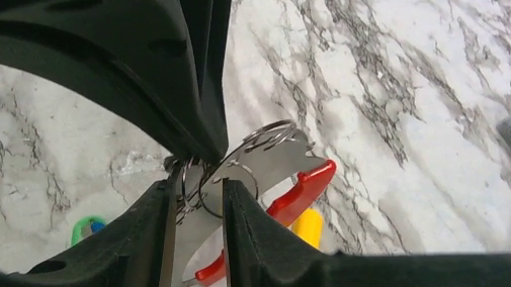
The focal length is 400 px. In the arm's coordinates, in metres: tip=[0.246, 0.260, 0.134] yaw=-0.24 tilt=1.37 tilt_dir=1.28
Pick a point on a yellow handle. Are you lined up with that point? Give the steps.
Yellow handle: pixel (308, 226)
Where the gripper would land if lowered straight down: (193, 198)
Gap right in the picture ≈ 0.098 m
Gap up in the picture ≈ 0.021 m (as if seen from straight overhead; perspective puts the point's pixel below the landing spot)
Picture right, in the arm's axes = (cos(yaw), sin(yaw)) = (cos(-0.24), sin(-0.24)) = (0.971, -0.238)
Picture up, in the arm's axes = (-sin(yaw), cos(yaw)) = (0.238, 0.971)
Move = gap right × picture right + gap up × picture up = 0.098 × (0.971, -0.238) + 0.021 × (0.238, 0.971) = (0.100, -0.003) m
Goal = tip + move = (0.246, 0.260) + (0.100, -0.003) = (0.346, 0.257) m
Length of the move = √(0.100² + (-0.003)²) = 0.100 m
Lined up (within 0.02 m)? 0.100 ≥ 0.02, so no
